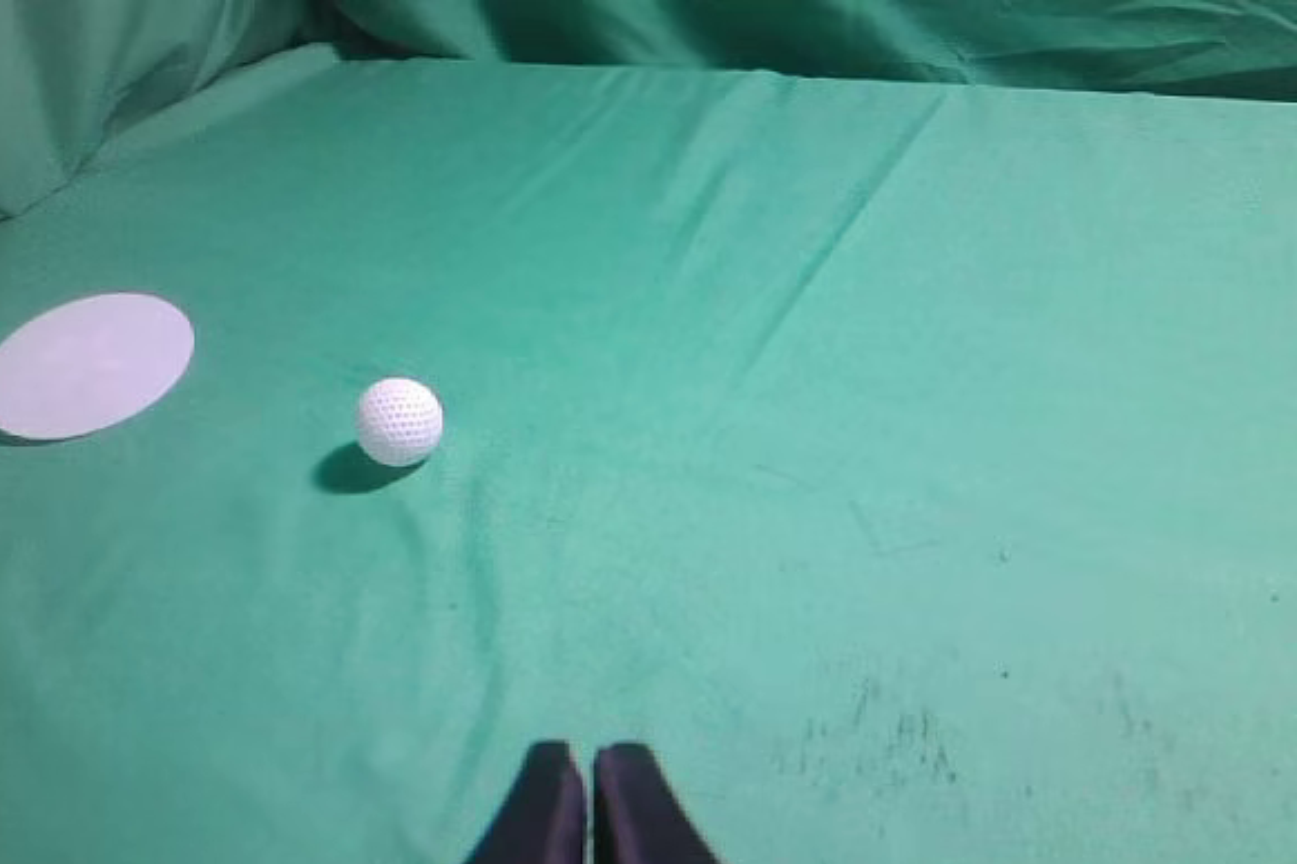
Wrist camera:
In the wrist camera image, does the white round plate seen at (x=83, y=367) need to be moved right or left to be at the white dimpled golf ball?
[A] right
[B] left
A

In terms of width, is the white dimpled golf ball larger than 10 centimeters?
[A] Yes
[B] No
B

